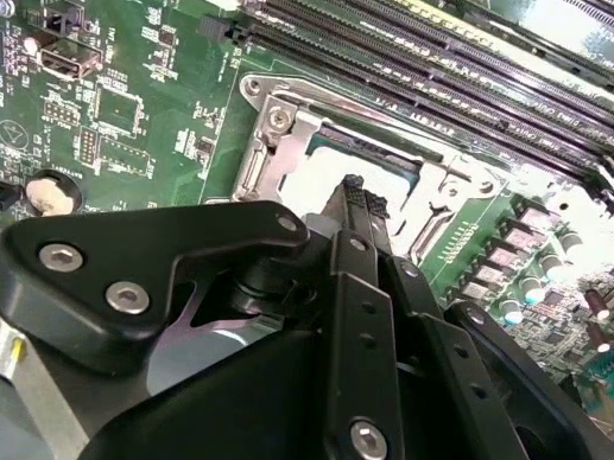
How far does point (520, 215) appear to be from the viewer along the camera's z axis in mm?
178

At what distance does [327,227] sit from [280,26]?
6.9cm

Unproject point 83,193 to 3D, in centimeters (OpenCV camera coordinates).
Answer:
(-9.6, -1.5, 20.4)

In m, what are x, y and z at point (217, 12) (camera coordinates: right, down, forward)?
(-0.029, -0.071, 0.155)

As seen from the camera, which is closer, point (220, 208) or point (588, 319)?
point (220, 208)

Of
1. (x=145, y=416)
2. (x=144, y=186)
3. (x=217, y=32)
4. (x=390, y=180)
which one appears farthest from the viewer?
(x=144, y=186)

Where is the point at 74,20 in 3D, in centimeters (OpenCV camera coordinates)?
(-7.8, -7.0, 16.0)

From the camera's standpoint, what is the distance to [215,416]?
0.210 feet

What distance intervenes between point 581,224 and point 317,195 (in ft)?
0.344

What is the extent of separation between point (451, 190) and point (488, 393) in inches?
4.27

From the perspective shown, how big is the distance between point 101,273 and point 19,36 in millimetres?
138

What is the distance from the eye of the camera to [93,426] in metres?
0.064

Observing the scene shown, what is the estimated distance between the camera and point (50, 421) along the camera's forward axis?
0.069 m

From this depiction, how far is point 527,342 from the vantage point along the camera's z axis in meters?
0.223

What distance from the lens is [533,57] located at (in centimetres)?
14.8

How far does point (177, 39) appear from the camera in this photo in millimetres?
161

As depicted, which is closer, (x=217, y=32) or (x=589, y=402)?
(x=217, y=32)

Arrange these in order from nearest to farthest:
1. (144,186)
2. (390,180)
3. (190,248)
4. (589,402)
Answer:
1. (190,248)
2. (390,180)
3. (144,186)
4. (589,402)

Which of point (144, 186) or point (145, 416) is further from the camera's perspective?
point (144, 186)

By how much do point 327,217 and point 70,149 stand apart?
11.8 centimetres

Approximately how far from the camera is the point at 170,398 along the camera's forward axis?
6.4 cm

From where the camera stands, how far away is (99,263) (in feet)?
0.249
